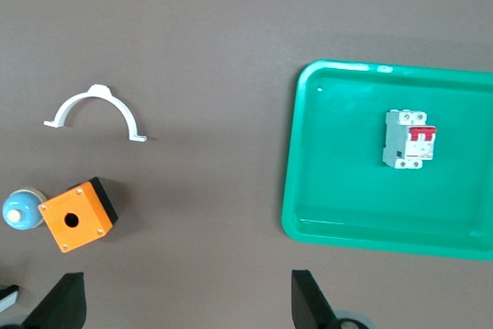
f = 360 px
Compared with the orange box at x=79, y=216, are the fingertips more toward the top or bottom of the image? Bottom
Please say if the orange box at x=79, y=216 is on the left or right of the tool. Left
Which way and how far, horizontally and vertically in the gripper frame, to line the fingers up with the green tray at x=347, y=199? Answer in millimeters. Right: 219 millimeters; down: 60 millimeters
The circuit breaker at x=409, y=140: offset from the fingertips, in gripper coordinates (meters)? Right: 0.265 meters; up: 0.037 meters; forward: 0.288 meters
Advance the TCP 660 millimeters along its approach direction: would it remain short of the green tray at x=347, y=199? No
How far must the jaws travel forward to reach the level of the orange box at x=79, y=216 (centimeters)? 32.8 centimeters
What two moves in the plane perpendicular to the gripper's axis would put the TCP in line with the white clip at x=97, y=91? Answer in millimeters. Left: 152 millimeters; up: 101 millimeters
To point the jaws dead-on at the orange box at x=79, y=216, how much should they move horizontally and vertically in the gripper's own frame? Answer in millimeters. Left: 171 millimeters; down: 74 millimeters
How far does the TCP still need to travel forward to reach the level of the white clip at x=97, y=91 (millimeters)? 370 millimeters
